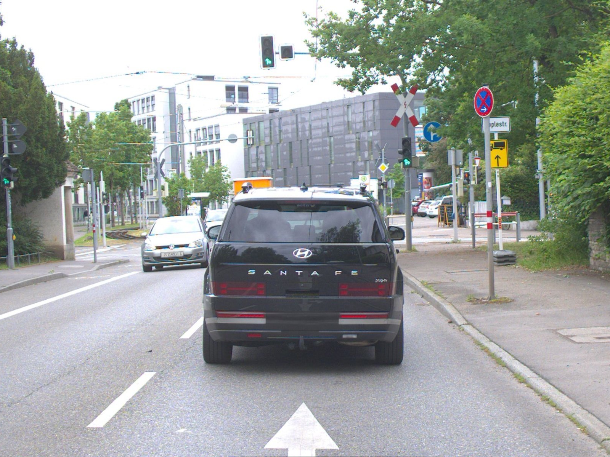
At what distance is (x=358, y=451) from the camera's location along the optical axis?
8.20m

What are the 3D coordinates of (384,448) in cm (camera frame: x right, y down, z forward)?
(50, 138, 828)

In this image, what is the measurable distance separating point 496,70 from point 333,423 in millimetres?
22142

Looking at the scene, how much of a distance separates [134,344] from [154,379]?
3.08 metres

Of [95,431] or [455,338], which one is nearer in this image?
[95,431]

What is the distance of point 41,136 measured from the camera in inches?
1608

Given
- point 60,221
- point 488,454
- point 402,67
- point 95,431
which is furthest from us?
point 60,221

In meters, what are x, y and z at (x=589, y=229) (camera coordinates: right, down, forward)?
(5.41, 0.03, 24.77)

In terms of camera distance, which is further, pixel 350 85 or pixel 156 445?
pixel 350 85

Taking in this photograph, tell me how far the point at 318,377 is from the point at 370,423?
2.54 m

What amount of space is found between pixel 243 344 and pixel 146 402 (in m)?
1.20

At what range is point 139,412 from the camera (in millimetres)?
9644

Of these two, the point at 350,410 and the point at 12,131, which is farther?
the point at 12,131

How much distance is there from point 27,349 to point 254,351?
3545 mm

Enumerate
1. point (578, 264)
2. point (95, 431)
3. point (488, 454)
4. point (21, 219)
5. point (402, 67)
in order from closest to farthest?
1. point (488, 454)
2. point (95, 431)
3. point (578, 264)
4. point (402, 67)
5. point (21, 219)

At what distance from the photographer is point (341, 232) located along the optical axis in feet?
43.9

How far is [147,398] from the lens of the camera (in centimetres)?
1047

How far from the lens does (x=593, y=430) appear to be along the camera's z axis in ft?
28.8

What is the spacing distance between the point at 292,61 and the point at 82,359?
2450cm

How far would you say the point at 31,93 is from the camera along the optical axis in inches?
1602

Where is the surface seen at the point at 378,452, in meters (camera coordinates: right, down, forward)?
(0.46, 1.40, 8.22)

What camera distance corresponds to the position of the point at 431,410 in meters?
9.93

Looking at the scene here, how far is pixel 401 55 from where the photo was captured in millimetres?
34738
